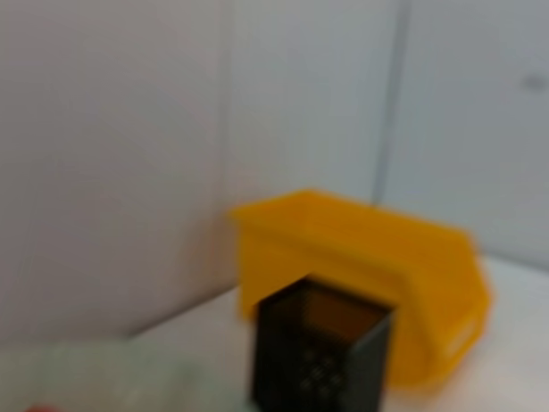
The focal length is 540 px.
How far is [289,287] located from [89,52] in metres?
0.226

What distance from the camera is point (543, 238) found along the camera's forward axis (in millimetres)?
797

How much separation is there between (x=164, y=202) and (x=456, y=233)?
0.280 m

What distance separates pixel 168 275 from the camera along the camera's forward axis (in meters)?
0.537

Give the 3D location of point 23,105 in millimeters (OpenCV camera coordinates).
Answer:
(-170, -68, 369)

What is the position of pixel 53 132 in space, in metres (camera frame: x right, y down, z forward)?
(-0.159, -0.053, 0.392)

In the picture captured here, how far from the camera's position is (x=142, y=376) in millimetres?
384

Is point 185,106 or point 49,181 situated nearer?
point 49,181

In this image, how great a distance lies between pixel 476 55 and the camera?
795 mm

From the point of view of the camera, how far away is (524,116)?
30.67 inches

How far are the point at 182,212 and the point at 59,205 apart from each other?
0.139 metres

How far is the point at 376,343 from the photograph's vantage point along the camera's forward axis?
1.168 ft

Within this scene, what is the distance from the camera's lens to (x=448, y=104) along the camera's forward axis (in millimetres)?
829

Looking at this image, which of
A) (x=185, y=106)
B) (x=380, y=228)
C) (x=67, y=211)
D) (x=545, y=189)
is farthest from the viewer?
(x=545, y=189)

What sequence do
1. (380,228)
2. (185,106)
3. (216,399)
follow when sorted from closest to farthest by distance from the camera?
(216,399) → (185,106) → (380,228)

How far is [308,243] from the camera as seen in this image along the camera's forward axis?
0.473 metres

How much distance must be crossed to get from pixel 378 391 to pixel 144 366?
16.7 cm

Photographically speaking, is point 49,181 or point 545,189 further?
point 545,189

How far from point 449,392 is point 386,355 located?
0.135m

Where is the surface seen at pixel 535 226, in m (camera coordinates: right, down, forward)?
(0.376, 0.030, 0.800)

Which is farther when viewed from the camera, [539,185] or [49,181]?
[539,185]

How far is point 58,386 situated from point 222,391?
0.115m

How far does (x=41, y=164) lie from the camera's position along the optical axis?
15.40 inches
